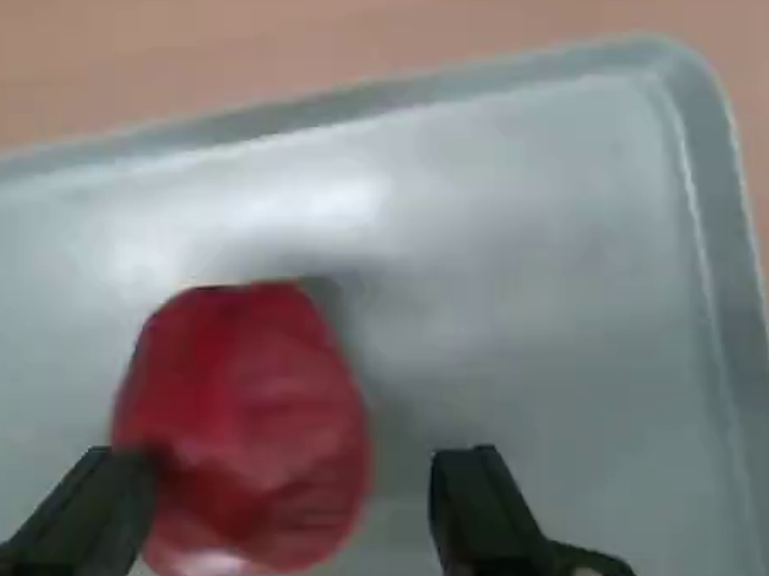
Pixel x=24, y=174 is 0.0 inches above the table.
